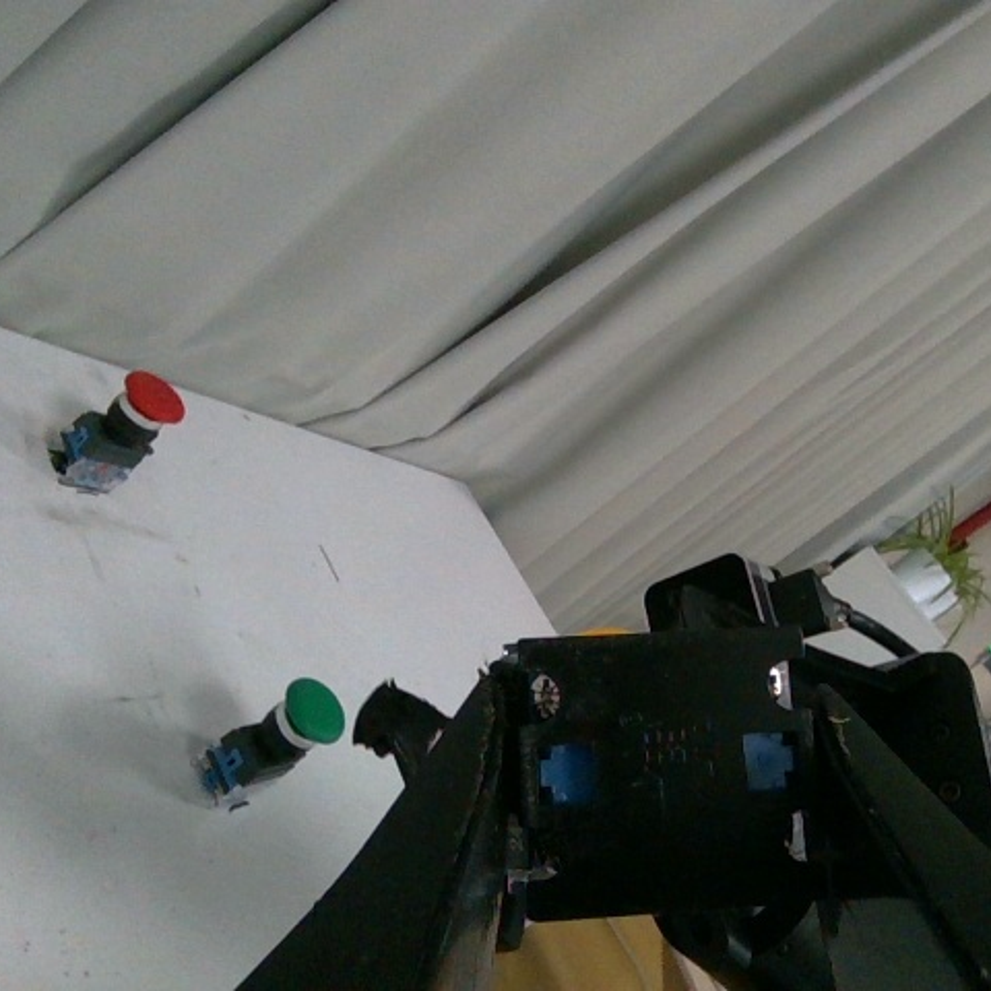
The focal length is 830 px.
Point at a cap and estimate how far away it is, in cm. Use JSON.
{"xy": [314, 713], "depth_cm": 44.1}
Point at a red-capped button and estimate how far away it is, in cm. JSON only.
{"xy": [149, 393], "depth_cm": 48.1}
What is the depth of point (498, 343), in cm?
78.4
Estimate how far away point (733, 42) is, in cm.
59.2
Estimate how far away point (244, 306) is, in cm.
59.6
